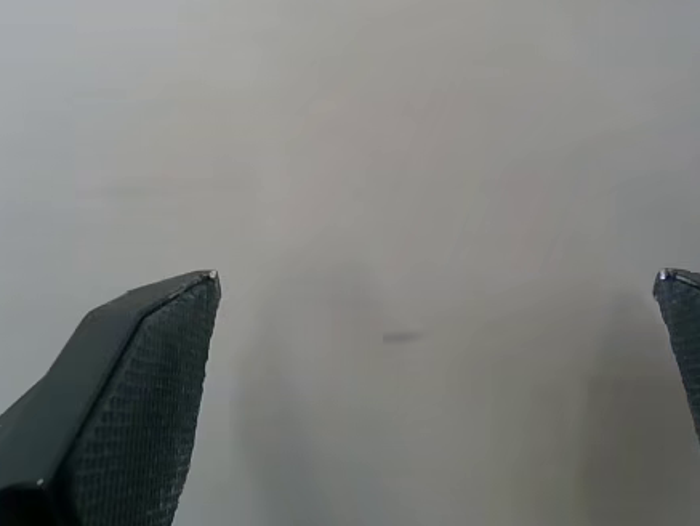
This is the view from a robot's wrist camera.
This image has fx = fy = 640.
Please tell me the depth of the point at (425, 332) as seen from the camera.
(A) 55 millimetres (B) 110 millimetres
B

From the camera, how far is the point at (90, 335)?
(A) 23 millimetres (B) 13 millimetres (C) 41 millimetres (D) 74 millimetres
D

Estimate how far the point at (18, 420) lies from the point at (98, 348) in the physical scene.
11 millimetres.

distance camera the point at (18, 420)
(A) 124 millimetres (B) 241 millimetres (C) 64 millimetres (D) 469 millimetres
C

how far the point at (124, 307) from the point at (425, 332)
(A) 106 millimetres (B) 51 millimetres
B

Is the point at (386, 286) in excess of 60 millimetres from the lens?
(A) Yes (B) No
A

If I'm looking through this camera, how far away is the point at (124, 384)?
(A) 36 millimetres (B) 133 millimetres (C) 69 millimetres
C

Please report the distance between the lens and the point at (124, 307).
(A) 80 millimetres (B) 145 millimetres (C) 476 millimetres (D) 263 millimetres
A

